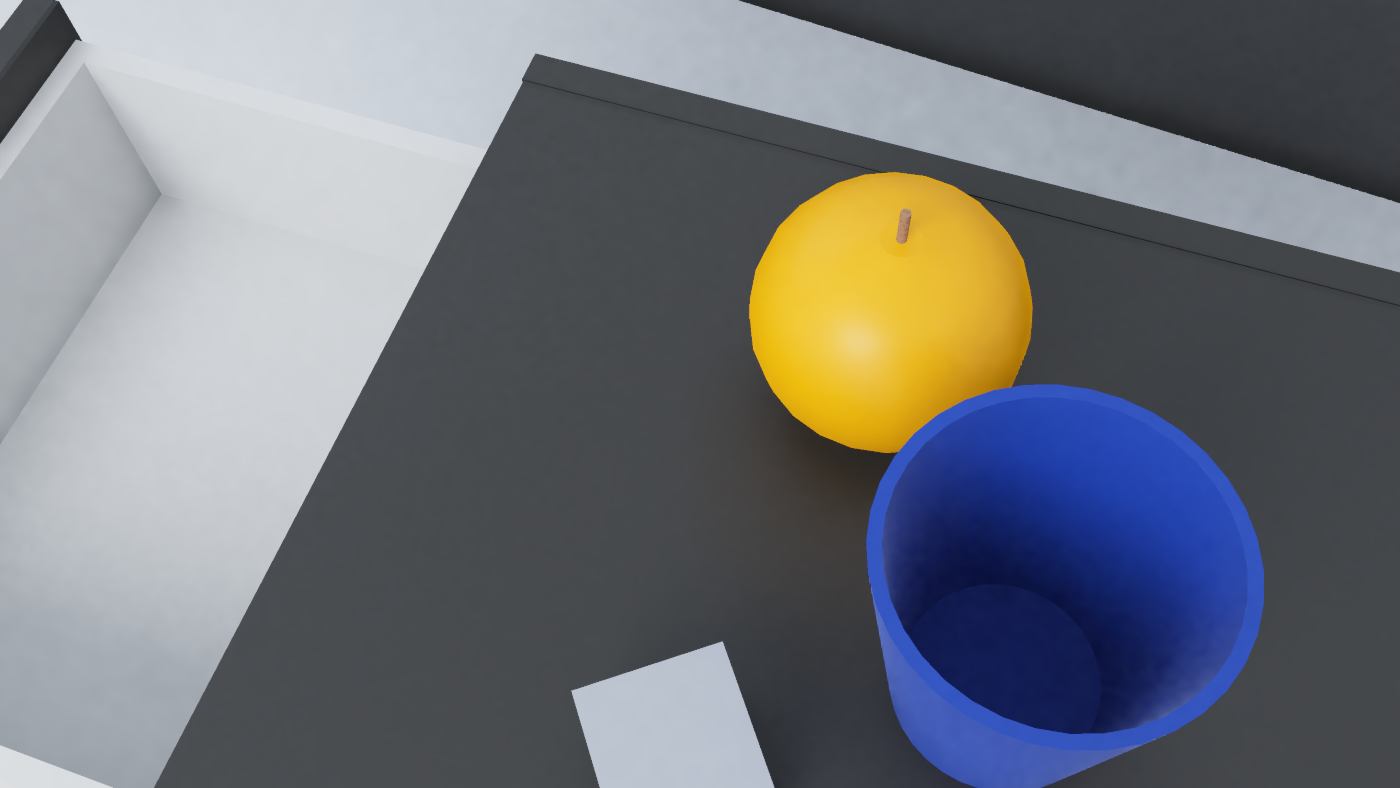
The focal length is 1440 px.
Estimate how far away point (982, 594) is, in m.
0.348
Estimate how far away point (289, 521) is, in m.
0.480
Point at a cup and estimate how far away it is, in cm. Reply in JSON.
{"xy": [1056, 583], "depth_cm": 34.0}
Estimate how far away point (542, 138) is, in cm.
42.4
